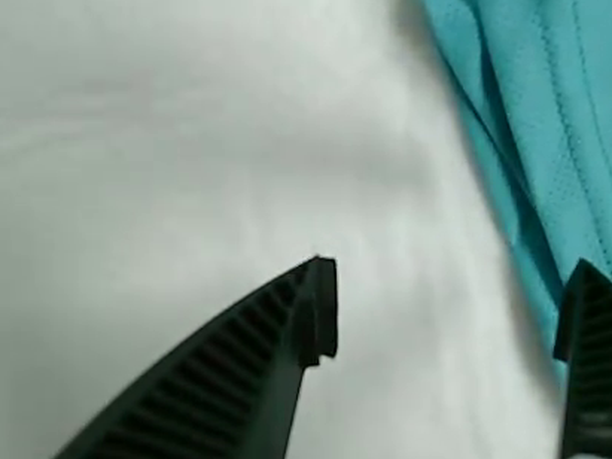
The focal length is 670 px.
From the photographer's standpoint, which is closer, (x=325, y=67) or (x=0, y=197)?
(x=325, y=67)

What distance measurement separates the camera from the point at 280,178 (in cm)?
15.8

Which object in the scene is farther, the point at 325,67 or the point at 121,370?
the point at 121,370

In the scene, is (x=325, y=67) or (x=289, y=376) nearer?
(x=289, y=376)

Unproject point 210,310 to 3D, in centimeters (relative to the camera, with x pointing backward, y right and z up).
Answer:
(-17.6, -2.4, -2.0)

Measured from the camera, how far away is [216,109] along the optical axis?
0.153 metres

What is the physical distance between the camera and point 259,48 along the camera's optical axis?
0.478 feet

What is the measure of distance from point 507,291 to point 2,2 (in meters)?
0.132

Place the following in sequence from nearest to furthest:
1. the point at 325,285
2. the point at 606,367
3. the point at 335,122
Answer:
the point at 606,367, the point at 325,285, the point at 335,122

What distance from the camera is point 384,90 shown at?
0.478ft

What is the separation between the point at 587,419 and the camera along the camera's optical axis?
8.7 cm

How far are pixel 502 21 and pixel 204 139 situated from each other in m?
0.071

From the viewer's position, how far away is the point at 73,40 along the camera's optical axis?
0.151 meters

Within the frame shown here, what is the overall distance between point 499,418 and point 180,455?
11.4cm

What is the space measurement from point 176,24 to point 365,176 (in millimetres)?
53

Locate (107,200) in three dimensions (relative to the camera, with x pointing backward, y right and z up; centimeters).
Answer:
(-16.7, -4.7, 0.7)

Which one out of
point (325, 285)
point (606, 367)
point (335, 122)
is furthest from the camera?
point (335, 122)

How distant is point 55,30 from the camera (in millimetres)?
151

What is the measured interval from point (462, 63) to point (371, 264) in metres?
0.054

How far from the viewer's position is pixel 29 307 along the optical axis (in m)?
0.183

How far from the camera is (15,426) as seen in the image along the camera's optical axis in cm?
20.0

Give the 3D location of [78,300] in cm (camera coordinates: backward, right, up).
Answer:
(-18.0, -5.8, -1.8)

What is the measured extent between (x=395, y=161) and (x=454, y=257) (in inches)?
1.10
